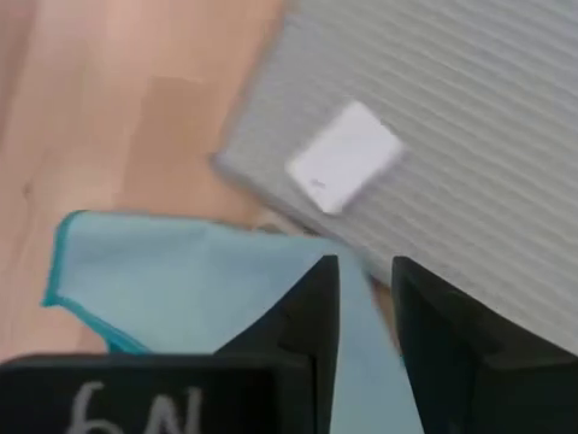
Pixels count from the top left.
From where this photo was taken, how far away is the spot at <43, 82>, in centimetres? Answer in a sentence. The spot at <43, 82> is at a depth of 24.6 cm.
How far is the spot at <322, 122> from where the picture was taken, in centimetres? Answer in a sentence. The depth of the spot at <322, 122> is 19.2 cm.
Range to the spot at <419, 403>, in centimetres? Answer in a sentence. Looking through the camera, the spot at <419, 403> is about 8.3 cm away.
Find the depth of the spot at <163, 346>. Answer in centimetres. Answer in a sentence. The range from the camera to the spot at <163, 346> is 17.8 cm.
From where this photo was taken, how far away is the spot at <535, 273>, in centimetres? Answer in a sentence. In camera coordinates, the spot at <535, 273> has a depth of 15.9 cm.
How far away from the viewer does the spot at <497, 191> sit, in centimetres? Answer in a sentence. Along the camera's viewing axis, the spot at <497, 191> is 16.5 cm out.
